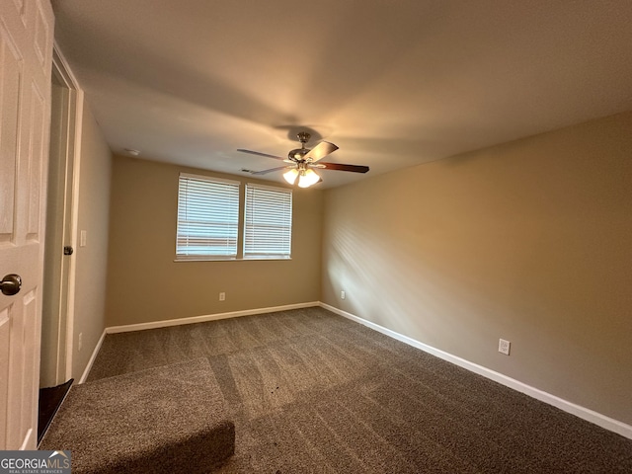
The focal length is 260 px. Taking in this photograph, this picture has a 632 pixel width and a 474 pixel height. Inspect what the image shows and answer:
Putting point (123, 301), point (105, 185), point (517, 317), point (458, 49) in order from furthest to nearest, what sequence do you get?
point (123, 301) > point (105, 185) > point (517, 317) > point (458, 49)

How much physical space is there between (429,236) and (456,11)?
92.3 inches

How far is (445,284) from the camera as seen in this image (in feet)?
9.53

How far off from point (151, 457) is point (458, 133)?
3.00 m

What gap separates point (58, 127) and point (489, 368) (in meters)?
4.01

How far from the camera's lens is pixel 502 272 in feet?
8.05

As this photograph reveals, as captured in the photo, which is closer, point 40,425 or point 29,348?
point 29,348

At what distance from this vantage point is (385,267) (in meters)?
3.63

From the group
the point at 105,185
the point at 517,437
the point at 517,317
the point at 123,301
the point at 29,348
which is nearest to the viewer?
the point at 29,348

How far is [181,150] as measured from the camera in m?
2.95

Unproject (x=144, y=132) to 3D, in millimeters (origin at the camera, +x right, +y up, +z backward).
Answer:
(-1648, 1002, -2480)

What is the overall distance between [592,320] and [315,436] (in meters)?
2.22

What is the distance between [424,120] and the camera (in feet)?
6.82

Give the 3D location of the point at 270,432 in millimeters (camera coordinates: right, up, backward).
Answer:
(-307, -1306, -1727)

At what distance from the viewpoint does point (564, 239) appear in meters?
2.09

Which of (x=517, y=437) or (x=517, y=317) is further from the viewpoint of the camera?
(x=517, y=317)

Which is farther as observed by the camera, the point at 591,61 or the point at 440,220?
the point at 440,220

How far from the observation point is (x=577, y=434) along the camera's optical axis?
5.94ft

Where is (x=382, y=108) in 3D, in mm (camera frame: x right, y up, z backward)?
(491, 950, -1900)

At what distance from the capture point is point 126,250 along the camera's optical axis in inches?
130

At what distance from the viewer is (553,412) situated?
2.04 meters

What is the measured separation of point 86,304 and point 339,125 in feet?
8.67

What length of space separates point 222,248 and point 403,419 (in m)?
3.16
